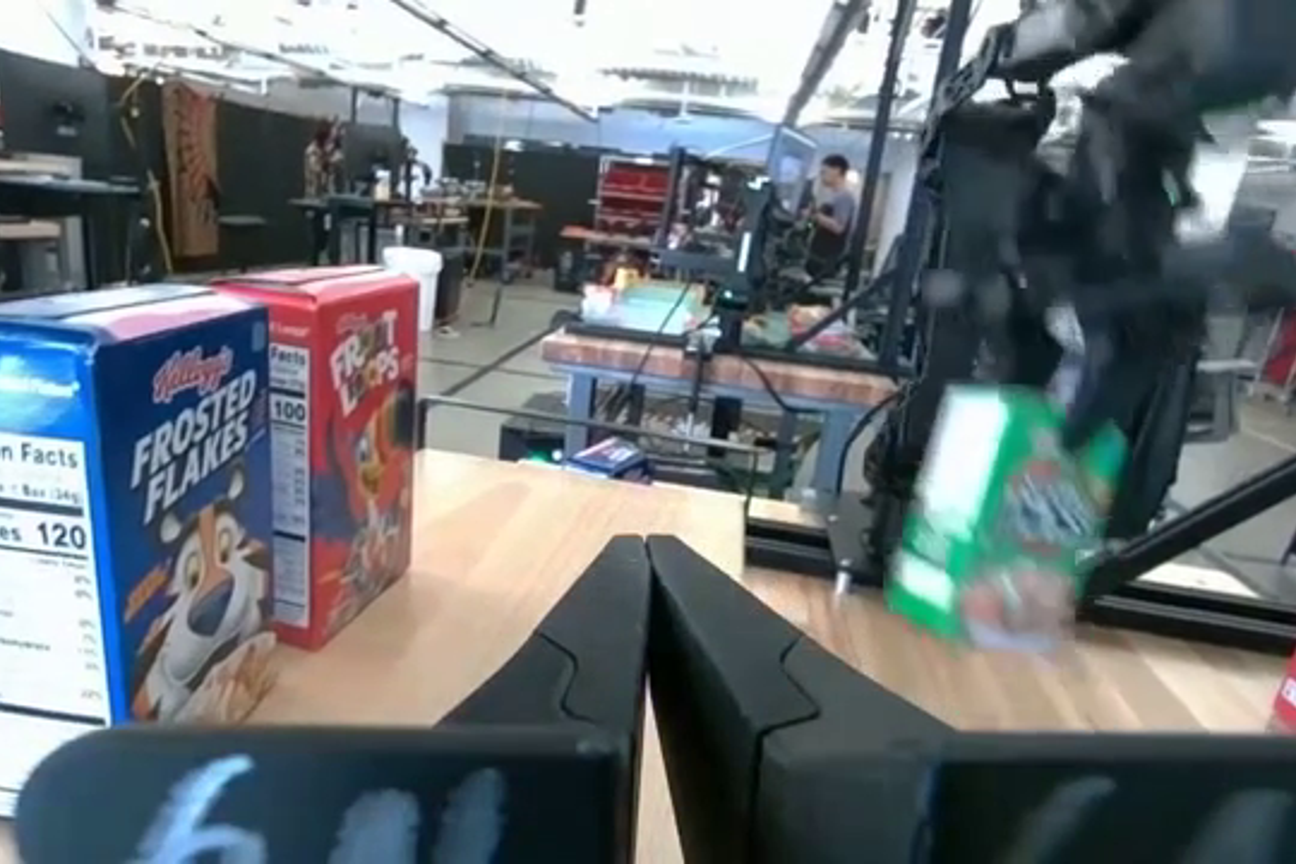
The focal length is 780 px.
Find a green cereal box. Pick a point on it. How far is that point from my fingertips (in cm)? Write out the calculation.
Where the fingertips would meet: pixel (653, 574), depth ≈ 11.0 cm
Green cereal box: pixel (1011, 502), depth ≈ 38.0 cm
Forward = object depth - fingertip depth = 38.0 - 11.0 = 27.0 cm
Right of the fingertips ≈ 20.1 cm
Down from the fingertips ≈ 1.2 cm
Total distance = √(forward² + right² + down²) = √(27.0² + 20.1² + 1.2²) = 33.7 cm
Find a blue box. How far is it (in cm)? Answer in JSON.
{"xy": [87, 394], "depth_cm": 15.1}
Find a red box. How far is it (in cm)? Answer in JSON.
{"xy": [344, 308], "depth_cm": 24.7}
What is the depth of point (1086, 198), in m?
0.37
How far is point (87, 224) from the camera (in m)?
3.64
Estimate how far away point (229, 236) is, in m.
5.41
